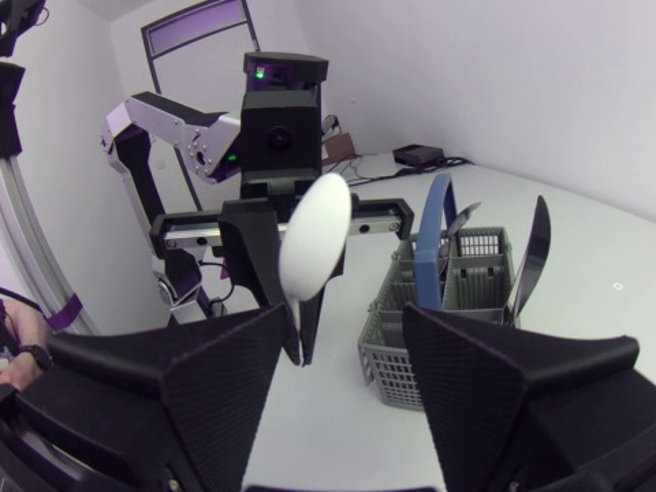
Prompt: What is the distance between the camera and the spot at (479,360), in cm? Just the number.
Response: 6.1

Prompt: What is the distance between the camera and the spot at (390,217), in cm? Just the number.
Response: 19.1

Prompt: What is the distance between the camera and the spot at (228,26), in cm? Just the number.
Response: 227.5

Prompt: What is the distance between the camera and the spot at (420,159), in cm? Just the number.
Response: 111.7

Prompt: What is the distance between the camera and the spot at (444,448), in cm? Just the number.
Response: 7.8

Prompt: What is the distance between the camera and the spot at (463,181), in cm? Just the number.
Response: 89.8

